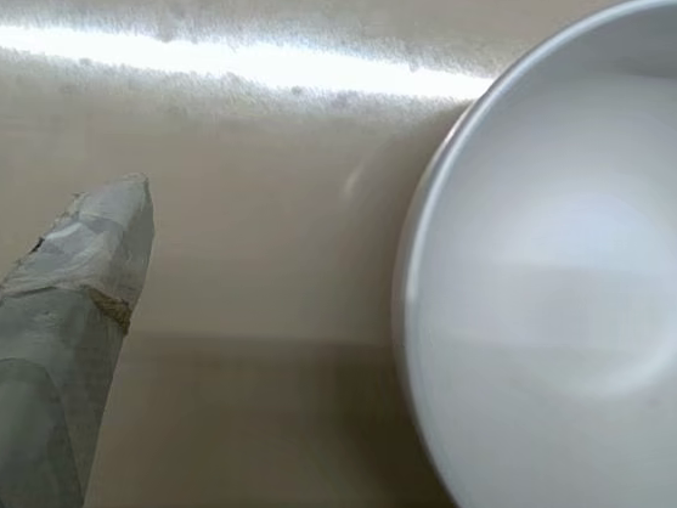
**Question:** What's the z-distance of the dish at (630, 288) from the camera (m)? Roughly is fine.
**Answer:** 0.19 meters.

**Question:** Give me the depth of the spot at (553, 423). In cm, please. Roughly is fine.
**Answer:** 18 centimeters.

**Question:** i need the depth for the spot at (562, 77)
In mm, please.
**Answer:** 159 millimeters.

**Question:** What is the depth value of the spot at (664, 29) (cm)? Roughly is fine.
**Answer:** 15 centimeters.

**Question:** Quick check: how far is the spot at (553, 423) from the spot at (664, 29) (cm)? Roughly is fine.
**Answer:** 9 centimeters.

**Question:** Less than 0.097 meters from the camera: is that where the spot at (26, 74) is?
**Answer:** No.

